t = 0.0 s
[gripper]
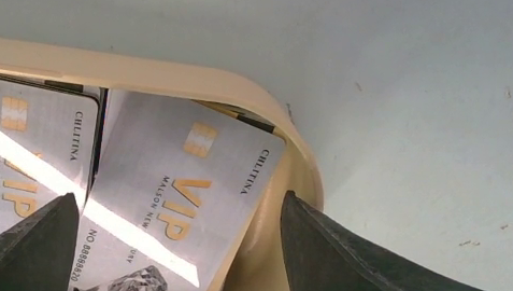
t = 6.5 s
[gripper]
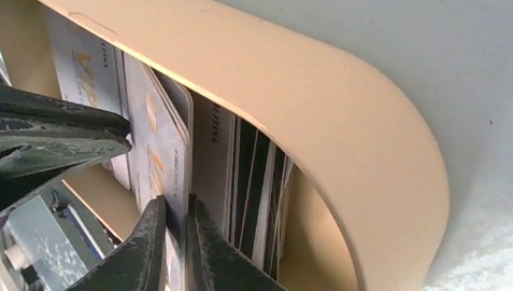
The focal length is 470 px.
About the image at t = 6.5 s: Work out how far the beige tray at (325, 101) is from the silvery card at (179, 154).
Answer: Around 0.048 m.
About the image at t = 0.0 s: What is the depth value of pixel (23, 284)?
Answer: Around 0.092 m.
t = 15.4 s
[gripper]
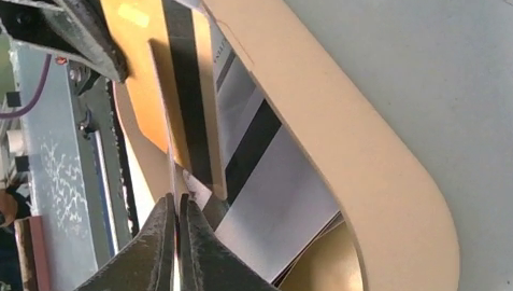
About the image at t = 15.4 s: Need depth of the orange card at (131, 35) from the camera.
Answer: Around 0.148 m.
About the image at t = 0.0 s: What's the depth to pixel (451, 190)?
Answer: Around 0.203 m.
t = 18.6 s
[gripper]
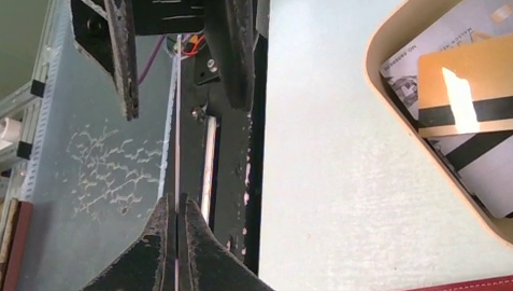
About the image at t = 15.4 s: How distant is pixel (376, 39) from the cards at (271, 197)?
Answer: Around 0.063 m.
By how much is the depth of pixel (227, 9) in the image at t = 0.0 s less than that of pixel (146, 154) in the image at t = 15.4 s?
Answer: 0.067 m.
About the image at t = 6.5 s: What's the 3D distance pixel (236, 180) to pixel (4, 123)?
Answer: Around 0.081 m.
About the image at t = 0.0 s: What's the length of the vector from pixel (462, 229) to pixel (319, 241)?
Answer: Around 0.123 m.
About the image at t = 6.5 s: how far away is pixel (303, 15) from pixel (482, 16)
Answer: Around 0.045 m.
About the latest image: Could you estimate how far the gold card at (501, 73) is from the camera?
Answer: Around 0.289 m.
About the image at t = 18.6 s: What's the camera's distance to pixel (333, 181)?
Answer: Around 0.379 m.
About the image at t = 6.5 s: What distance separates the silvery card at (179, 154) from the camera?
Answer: Around 0.131 m.
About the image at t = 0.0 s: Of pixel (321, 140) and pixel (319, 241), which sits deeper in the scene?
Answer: Pixel (321, 140).
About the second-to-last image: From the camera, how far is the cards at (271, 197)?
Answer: Around 0.169 m.
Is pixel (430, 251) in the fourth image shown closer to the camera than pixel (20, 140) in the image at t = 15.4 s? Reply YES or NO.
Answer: YES.
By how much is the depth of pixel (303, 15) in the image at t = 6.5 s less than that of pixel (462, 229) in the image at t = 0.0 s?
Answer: 0.081 m.
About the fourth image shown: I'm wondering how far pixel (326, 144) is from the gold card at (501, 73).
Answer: Around 0.140 m.
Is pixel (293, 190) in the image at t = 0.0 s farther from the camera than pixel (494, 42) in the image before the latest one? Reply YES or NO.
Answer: YES.
